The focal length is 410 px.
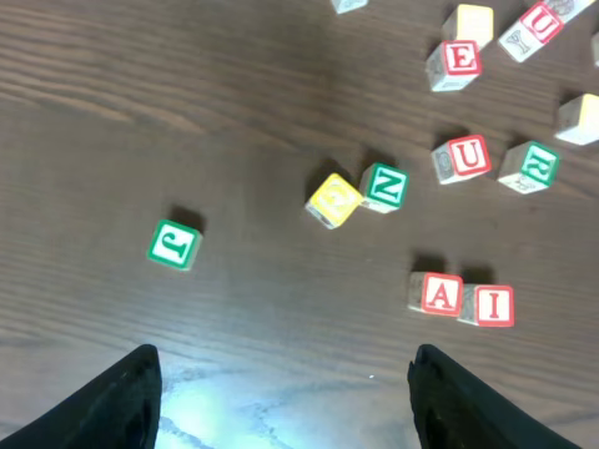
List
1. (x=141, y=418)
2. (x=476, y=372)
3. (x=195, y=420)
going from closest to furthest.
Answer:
1. (x=141, y=418)
2. (x=195, y=420)
3. (x=476, y=372)

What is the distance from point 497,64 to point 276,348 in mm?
317

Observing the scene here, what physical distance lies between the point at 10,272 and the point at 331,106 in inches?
11.40

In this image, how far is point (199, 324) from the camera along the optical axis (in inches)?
12.40

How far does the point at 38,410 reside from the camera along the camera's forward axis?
29.4 cm

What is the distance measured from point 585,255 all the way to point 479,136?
0.15m

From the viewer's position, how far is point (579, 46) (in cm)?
38.4

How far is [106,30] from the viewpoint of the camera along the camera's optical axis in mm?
332

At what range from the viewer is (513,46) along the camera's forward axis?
36.6 centimetres

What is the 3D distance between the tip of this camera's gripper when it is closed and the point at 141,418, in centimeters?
3.2

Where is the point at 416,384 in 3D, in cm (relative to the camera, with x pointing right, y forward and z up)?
(2.5, 8.9, -3.5)

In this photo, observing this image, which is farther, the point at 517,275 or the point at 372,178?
the point at 517,275

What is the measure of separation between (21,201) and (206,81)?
176mm

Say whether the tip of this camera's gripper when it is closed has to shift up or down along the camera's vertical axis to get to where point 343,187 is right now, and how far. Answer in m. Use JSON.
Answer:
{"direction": "up", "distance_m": 0.062}

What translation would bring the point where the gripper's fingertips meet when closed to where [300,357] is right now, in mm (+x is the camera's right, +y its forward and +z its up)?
(5, 227, -72)

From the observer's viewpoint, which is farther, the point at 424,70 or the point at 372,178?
the point at 424,70

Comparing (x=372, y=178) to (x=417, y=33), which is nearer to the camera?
(x=372, y=178)

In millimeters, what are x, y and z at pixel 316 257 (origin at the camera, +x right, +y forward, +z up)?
(13, 332, -27)

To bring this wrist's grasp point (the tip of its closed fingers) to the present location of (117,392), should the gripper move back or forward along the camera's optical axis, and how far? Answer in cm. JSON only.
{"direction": "back", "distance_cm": 2.2}

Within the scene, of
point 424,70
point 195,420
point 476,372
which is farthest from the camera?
point 424,70

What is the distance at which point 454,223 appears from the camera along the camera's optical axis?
35.0 cm

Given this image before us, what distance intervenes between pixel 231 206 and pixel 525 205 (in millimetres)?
255

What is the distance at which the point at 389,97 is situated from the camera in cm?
35.5

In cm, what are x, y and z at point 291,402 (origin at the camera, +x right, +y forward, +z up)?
(-0.7, 31.8, -14.0)

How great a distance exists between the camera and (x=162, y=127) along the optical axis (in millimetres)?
328

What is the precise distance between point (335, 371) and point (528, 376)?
0.16 meters

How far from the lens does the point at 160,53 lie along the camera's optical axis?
1.099 feet
